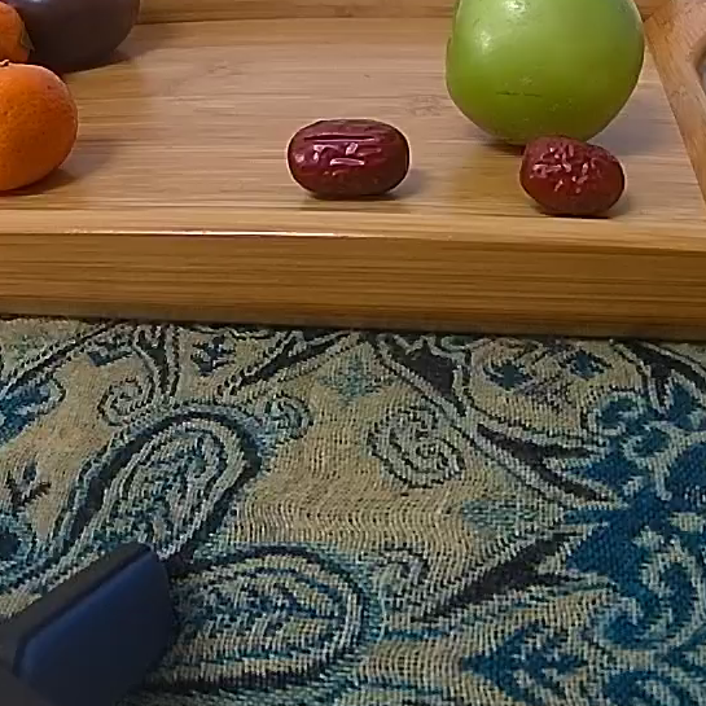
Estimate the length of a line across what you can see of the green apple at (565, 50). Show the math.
Real size ≈ 5.3 cm
Edge pixels: (452, 28), (640, 65)
Apparent size = √((640 - 452)² + (65 - 28)²) = 192 px
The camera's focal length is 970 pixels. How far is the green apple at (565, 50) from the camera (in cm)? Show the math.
Depth = focal length × real size / apparent size = 970 × 5.3 / 192 = 26.8 cm
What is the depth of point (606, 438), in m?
0.184
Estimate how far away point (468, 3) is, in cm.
25.7
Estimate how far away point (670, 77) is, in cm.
33.8
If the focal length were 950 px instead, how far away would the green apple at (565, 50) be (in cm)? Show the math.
Depth = focal length × real size / apparent size = 950 × 5.3 / 192 = 26.2 cm
